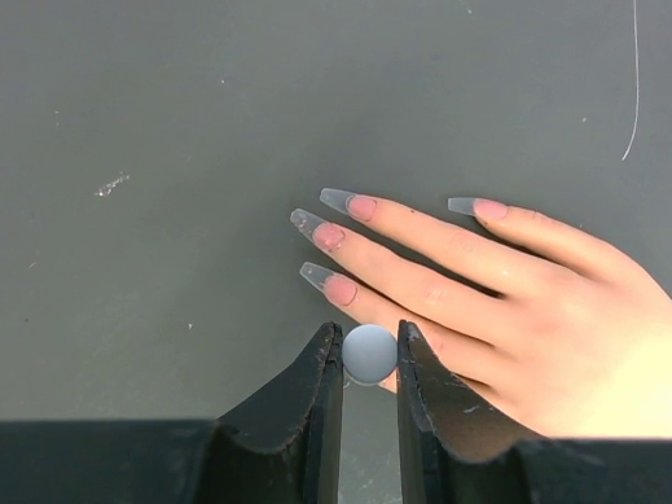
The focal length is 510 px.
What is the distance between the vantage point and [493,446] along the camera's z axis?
2.51 inches

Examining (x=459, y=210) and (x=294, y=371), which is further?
(x=459, y=210)

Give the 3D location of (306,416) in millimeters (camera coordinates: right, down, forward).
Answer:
(-5, 27, 82)

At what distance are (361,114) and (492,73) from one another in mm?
65

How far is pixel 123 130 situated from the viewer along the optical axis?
0.196 m

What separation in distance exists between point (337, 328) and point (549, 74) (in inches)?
6.67

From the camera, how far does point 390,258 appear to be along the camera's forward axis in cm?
19.2

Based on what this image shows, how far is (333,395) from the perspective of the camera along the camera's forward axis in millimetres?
109

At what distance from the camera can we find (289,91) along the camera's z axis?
0.682 ft

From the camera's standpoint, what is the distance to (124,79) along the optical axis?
7.78 inches

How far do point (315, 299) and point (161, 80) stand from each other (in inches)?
4.05

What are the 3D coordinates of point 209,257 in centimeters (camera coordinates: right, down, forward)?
(-4.8, 0.2, 19.6)

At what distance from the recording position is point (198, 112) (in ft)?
0.659

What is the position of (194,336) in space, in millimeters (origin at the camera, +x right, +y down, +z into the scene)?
(-53, 32, 192)

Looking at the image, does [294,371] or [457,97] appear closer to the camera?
[294,371]

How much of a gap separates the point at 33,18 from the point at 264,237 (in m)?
0.116

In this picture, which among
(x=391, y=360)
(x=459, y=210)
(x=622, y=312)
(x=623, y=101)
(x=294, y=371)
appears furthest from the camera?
(x=623, y=101)

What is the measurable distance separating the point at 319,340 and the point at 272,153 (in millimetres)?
101

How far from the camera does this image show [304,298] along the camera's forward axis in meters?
0.200

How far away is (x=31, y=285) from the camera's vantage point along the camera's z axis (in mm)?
185

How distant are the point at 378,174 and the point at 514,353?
0.293ft

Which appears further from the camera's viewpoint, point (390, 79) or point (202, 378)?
point (390, 79)

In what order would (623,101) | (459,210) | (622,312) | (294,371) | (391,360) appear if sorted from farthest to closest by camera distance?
(623,101), (459,210), (622,312), (391,360), (294,371)
